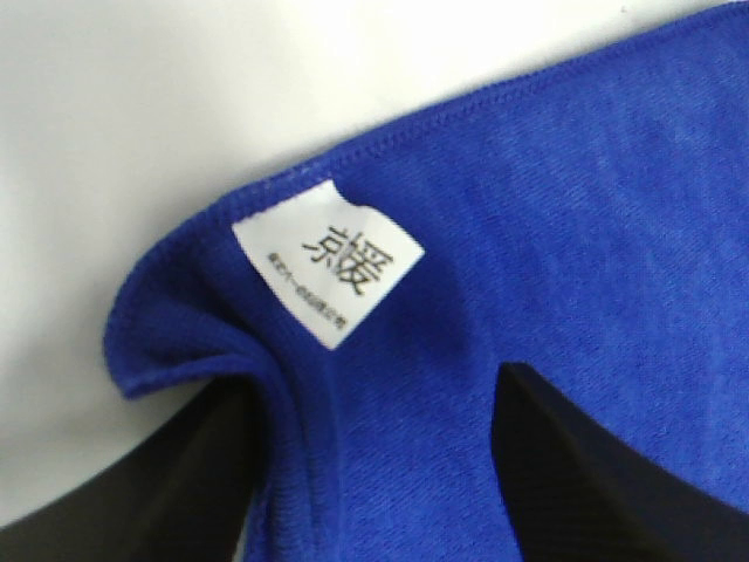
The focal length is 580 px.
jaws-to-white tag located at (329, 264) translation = Left by 9 millimeters, up by 29 millimeters and forward by 9 millimeters
